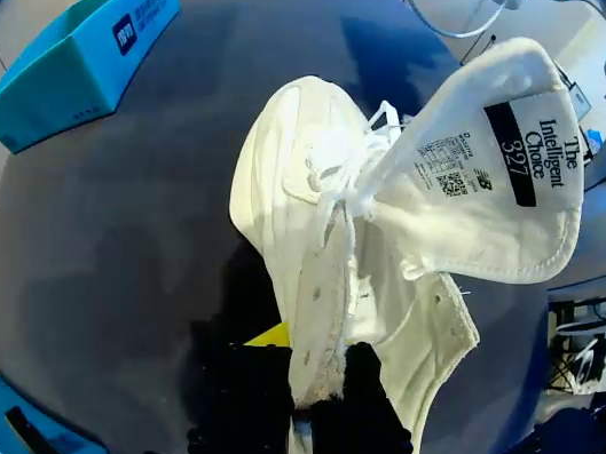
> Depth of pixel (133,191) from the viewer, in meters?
around 0.197 meters
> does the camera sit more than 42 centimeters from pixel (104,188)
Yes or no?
no
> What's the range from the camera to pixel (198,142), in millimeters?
around 222 millimeters
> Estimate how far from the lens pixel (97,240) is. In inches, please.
around 7.0 inches
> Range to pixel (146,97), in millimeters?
around 233 millimeters
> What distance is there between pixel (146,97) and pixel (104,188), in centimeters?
around 13.4 centimeters
